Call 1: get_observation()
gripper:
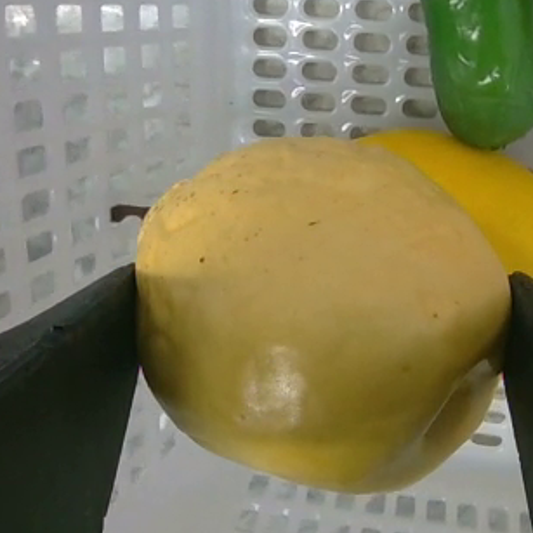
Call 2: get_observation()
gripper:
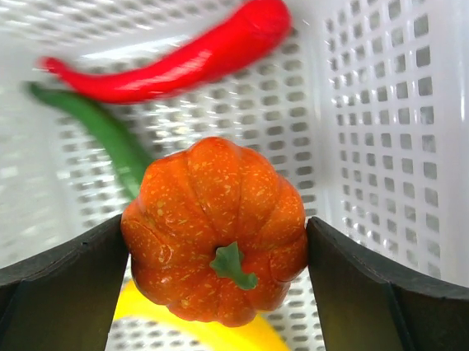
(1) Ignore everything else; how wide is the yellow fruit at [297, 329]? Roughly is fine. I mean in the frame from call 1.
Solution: 7 centimeters wide.
